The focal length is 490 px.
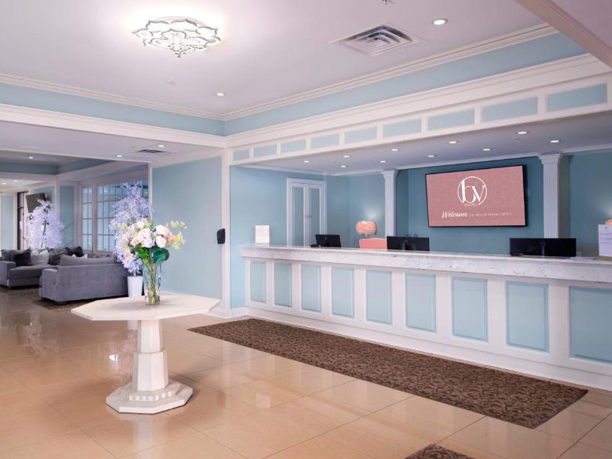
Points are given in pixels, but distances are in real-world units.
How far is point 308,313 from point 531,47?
3835 mm

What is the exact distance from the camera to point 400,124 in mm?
5122

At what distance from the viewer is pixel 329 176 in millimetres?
9195

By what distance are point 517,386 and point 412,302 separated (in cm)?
141

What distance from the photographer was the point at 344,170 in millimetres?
8897

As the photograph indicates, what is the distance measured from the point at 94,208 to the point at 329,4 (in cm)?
975

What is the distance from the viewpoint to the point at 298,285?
21.2 ft

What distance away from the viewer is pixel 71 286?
8.04 m

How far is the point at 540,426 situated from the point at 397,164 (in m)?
5.68

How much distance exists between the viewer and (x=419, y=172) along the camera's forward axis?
886 cm

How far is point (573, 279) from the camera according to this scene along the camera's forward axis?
419cm

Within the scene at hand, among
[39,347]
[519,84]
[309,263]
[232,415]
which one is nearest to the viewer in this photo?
[232,415]

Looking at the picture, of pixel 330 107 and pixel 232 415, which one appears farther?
pixel 330 107

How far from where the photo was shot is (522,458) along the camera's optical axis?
2847mm

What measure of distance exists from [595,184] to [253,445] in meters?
6.16

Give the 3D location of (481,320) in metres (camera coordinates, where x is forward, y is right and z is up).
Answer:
(4.77, 1.65, -0.86)

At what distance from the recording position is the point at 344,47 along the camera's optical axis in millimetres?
4478

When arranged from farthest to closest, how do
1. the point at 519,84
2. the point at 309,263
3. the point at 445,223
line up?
the point at 445,223, the point at 309,263, the point at 519,84

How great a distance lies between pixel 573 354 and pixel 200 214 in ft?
17.1

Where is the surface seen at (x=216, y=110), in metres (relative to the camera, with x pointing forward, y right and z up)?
(6.74, -1.24, 1.65)

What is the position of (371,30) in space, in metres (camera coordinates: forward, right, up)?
(4.12, 0.54, 1.65)

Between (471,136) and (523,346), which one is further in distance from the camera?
(471,136)

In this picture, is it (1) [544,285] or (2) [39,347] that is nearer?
(1) [544,285]
